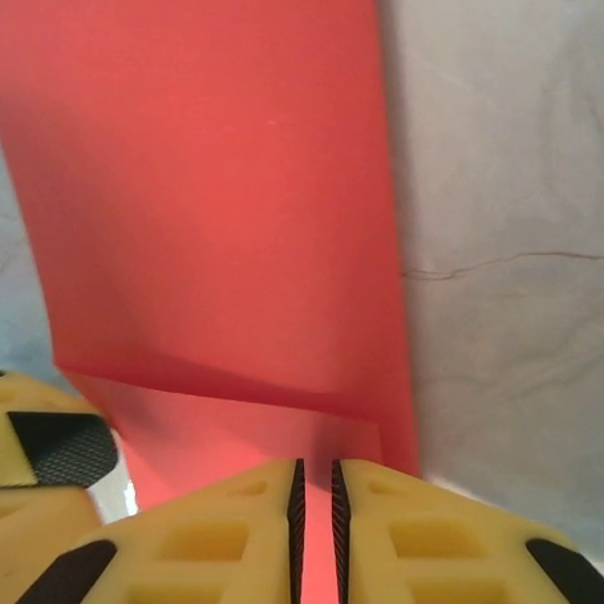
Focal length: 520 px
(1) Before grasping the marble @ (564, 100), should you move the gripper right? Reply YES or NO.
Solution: YES.
